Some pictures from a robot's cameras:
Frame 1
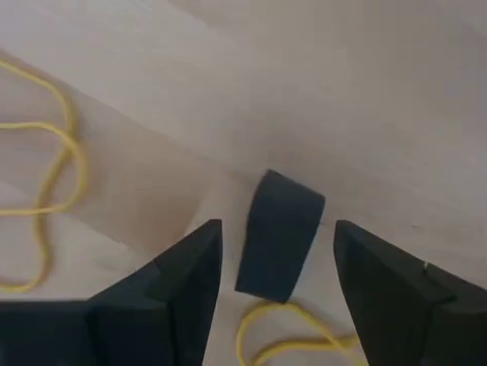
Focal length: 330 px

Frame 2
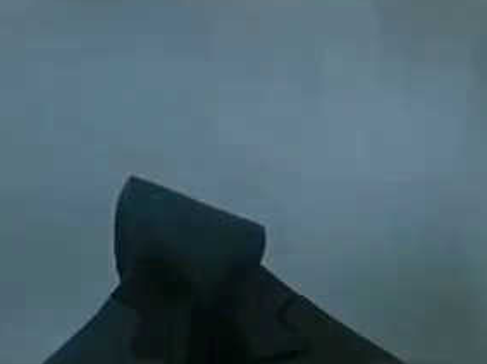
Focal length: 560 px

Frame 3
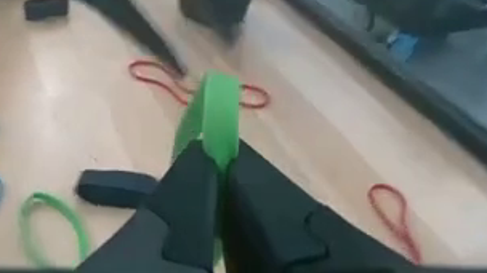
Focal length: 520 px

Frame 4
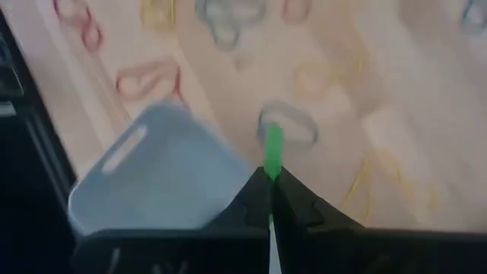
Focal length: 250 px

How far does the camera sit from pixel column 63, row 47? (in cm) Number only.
31.4
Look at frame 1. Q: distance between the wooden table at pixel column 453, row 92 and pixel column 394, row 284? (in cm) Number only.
8.8
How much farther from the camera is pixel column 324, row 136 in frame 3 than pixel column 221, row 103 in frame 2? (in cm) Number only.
33.0
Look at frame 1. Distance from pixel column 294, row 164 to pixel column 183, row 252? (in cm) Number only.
6.2
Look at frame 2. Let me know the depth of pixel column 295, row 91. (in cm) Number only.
15.7
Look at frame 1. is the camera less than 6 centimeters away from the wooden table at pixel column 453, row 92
No
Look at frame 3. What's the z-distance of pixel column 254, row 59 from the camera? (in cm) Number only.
56.6
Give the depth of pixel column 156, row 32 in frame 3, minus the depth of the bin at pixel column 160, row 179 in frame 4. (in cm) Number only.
-10.1
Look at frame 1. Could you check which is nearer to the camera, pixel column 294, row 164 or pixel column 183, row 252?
pixel column 183, row 252
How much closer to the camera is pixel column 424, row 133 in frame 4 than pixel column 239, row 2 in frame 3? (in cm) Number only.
33.2
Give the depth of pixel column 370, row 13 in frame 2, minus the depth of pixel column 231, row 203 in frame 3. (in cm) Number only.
6.5
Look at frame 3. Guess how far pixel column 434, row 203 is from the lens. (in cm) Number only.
44.0
